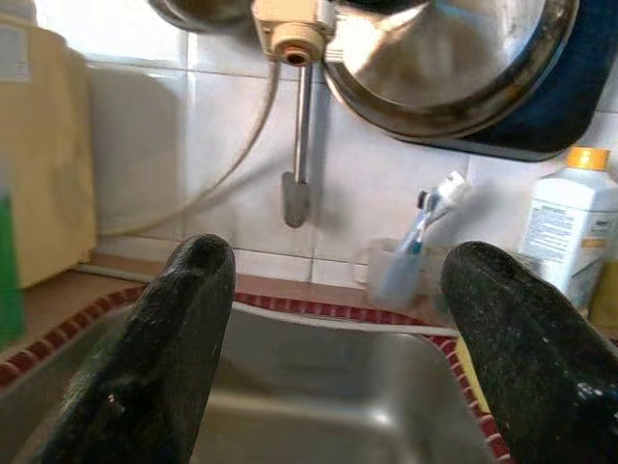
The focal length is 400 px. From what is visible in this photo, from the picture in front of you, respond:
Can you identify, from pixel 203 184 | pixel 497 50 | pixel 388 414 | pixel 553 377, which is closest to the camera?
pixel 553 377

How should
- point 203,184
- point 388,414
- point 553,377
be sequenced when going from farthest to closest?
point 203,184
point 388,414
point 553,377

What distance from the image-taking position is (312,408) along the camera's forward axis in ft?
1.654

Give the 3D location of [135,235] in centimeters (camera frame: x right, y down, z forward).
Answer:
(-25.6, 0.9, 55.6)

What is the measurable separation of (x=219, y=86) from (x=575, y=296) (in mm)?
500

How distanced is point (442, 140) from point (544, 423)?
1.478 feet

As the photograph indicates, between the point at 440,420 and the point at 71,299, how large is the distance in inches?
16.51

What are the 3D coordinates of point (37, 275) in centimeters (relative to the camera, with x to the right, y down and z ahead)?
(-30.0, 5.1, 41.6)

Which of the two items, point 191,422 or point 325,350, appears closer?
point 191,422

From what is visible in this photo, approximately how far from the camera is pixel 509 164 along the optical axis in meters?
0.502

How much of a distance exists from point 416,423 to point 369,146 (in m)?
0.341

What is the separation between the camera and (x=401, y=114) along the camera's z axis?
0.437 metres

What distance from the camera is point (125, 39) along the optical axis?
19.69 inches

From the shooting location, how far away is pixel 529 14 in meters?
0.366

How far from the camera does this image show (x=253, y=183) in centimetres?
53.0

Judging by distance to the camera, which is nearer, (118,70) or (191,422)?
(191,422)

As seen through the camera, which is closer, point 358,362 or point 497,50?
point 497,50

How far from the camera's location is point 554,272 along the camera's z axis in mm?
437

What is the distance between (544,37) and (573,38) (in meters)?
0.052

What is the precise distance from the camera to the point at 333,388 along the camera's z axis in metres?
0.501

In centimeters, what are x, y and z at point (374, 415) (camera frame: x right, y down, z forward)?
(7.7, 23.6, 49.1)

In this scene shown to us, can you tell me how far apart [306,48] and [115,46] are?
0.337 meters

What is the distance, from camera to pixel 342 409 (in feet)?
1.645
